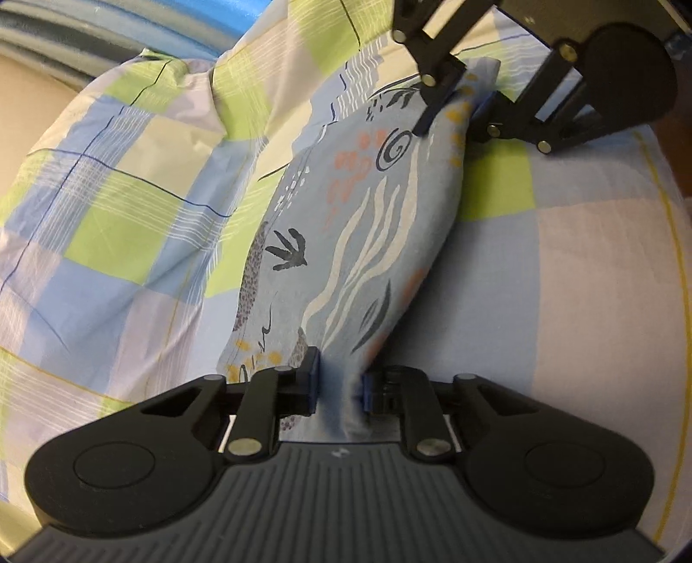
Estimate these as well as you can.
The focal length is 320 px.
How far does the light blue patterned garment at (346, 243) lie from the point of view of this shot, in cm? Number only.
17.4

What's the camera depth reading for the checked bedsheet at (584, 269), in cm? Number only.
9.8

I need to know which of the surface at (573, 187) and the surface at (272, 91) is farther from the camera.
surface at (272, 91)

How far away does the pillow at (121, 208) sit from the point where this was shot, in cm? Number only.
42.2

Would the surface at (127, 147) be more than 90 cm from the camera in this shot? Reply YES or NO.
NO.

